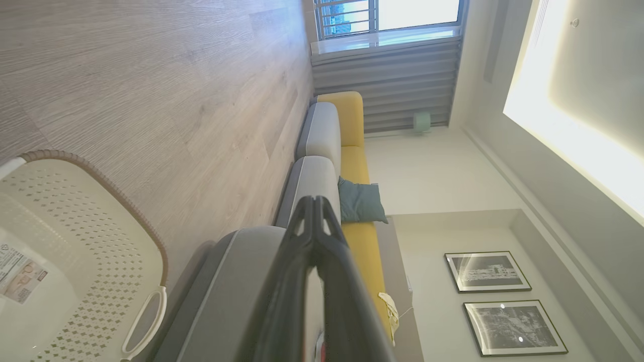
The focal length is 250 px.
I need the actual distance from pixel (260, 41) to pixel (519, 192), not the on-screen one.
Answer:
Around 9.5 feet
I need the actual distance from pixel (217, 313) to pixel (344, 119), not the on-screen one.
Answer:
Around 9.2 feet
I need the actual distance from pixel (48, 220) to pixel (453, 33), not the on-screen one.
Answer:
Around 13.8 feet
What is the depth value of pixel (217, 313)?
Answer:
Around 1.8 feet
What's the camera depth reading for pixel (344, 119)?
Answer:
Around 10.2 feet
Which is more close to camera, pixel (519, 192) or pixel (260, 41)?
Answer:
Pixel (260, 41)
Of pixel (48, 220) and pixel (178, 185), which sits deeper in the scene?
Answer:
Pixel (178, 185)
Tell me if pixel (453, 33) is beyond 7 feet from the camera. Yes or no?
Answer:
Yes
